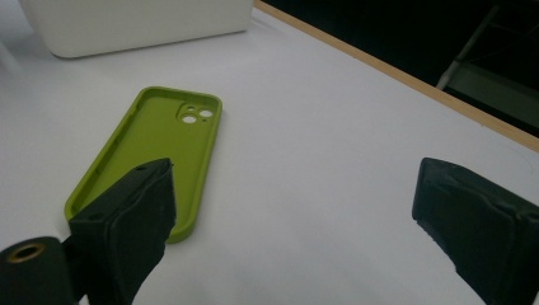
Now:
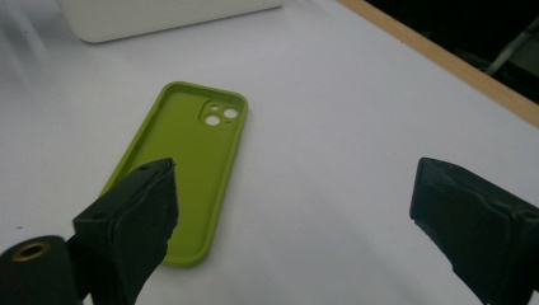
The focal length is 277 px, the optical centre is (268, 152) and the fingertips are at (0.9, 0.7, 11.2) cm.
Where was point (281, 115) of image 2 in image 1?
[254, 114]
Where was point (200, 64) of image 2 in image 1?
[173, 75]
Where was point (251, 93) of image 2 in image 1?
[224, 97]
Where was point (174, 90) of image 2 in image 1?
[150, 95]
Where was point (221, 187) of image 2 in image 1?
[202, 172]
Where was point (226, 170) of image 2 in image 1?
[206, 158]
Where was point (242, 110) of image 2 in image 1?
[217, 110]
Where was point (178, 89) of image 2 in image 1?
[154, 93]
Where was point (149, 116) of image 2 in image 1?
[126, 116]
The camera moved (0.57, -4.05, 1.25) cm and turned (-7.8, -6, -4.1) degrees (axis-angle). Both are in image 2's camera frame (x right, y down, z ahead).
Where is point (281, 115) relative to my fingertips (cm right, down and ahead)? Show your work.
Match in image 1: (254, 114)
Lens distortion: small
Without the rotation = (254, 114) rotated by (7.8, 6, 4.1) degrees = (287, 75)
Shift in y = 75 - 115 = -40 px
Pixels from centre = 75 - 152 = -77 px
Depth = (focal length · move down - pixels from centre · move ahead) / shift = (277 · (-4.05) - (-77) · 1.25) / (-40) = (-1121.85 - (-96.25)) / (-40) = -1025.6 / (-40) = 25.6 cm
Right of the camera = (x - centre x) · depth / focal length = (281 - 268) · 25.6 / 277 = 1.2 cm
Down from the camera = (y - centre y) · depth / focal length = (115 - 152) · 25.6 / 277 = -3.4 cm
From the fingertips = (right, down, depth) - fingertips = (1.2, -3.4, 25.6) - (0.9, 0.7, 11.2) = (0.3, -4.1, 14.4) cm
Would the fingertips close on that exact spot? no
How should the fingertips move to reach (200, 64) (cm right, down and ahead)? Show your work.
Match in image 1: (173, 75)
Lens distortion: small
Without the rotation = (173, 75) rotated by (7.8, 6, 4.1) degrees = (208, 30)
Shift in y = 30 - 64 = -34 px
Pixels from centre = 30 - 152 = -122 px
Depth = (focal length · move down - pixels from centre · move ahead) / shift = (277 · (-4.05) - (-122) · 1.25) / (-34) = (-1121.85 - (-152.5)) / (-34) = -969.35 / (-34) = 28.5 cm
Right of the camera = (x - centre x) · depth / focal length = (200 - 268) · 28.5 / 277 = -7.0 cm
Down from the camera = (y - centre y) · depth / focal length = (64 - 152) · 28.5 / 277 = -9.1 cm
From the fingertips = (right, down, depth) - fingertips = (-7.0, -9.1, 28.5) - (0.9, 0.7, 11.2) = (-7.9, -9.8, 17.3) cm
Would the fingertips close on that exact spot? no
